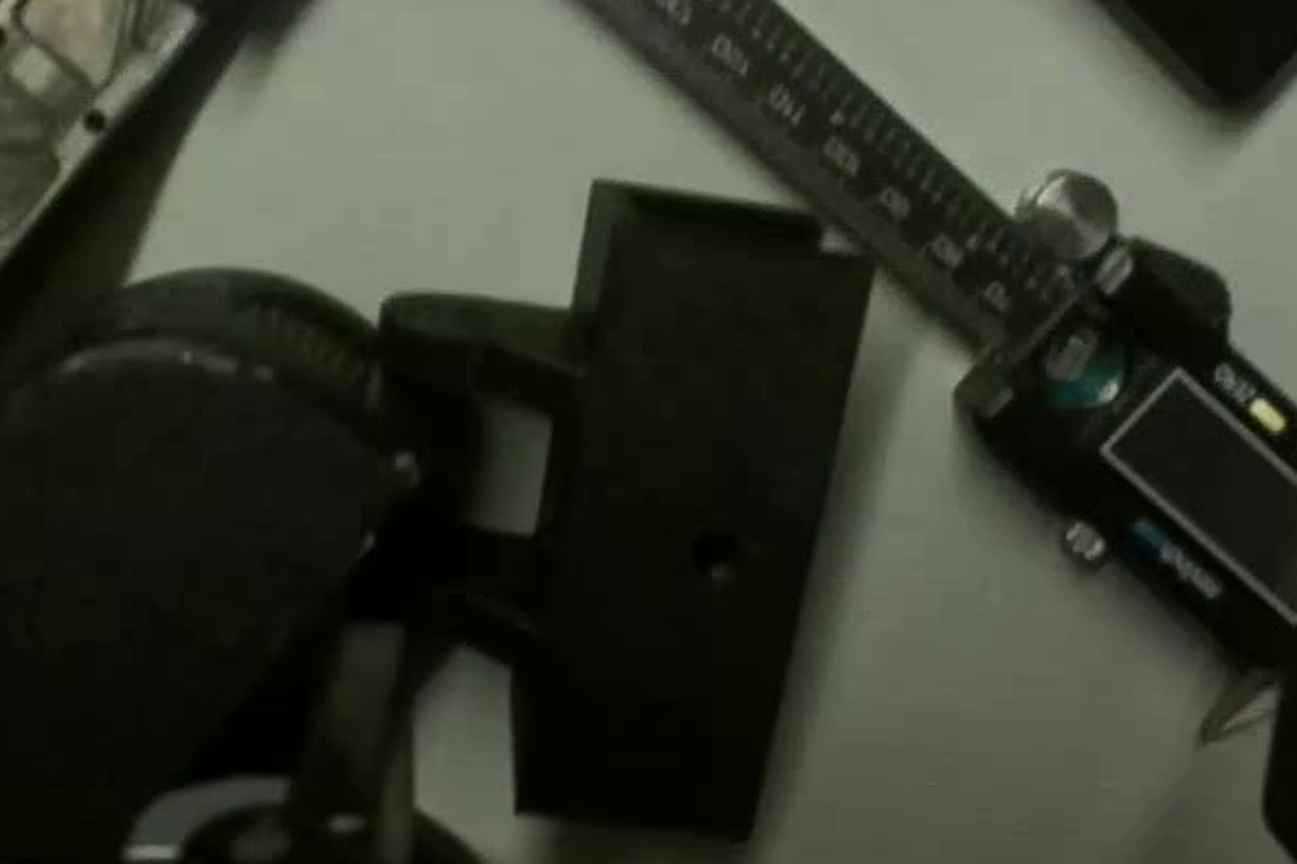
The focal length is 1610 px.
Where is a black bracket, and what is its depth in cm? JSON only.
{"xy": [629, 603], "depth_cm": 20.0}
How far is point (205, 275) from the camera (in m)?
0.21
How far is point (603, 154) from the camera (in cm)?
21.6
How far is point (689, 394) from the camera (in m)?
0.19
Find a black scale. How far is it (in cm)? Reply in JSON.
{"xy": [1146, 427], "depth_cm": 21.6}
